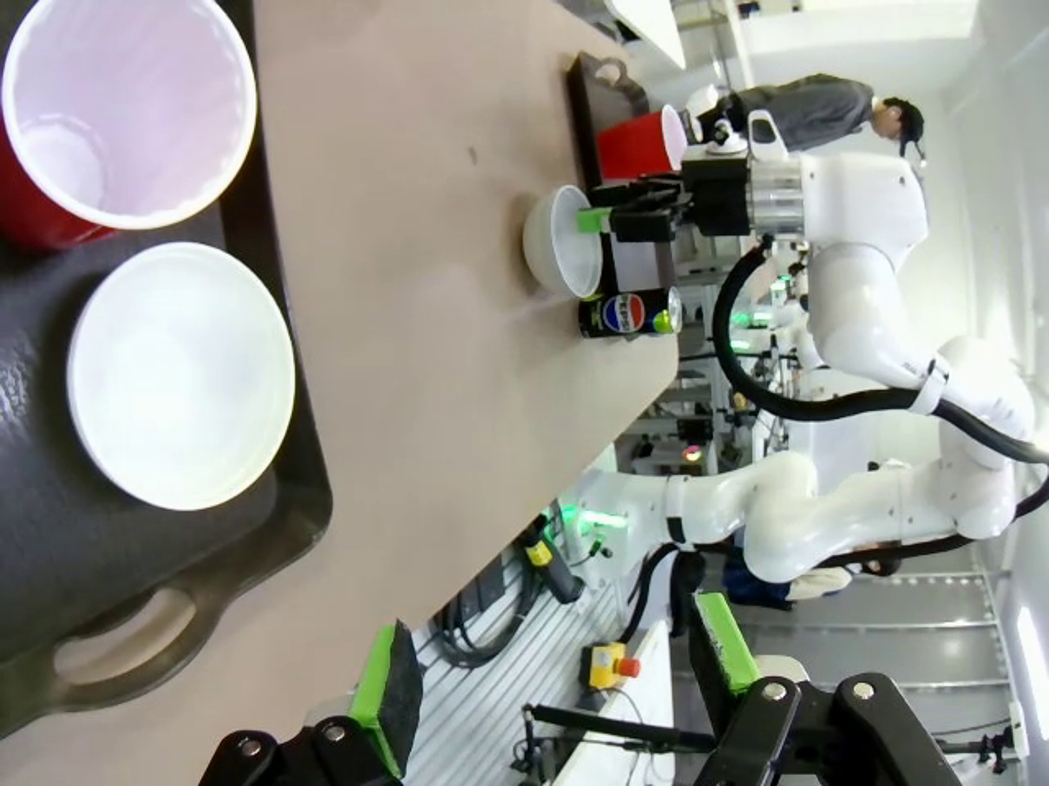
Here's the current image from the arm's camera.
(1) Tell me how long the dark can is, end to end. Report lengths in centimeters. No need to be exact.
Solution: Roughly 12 centimetres.
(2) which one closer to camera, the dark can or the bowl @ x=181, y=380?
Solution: The bowl is in front.
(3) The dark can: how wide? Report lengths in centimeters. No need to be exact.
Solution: Roughly 5 centimetres.
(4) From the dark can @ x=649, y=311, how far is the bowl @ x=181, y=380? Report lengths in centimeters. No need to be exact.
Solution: The distance is about 50 centimetres.
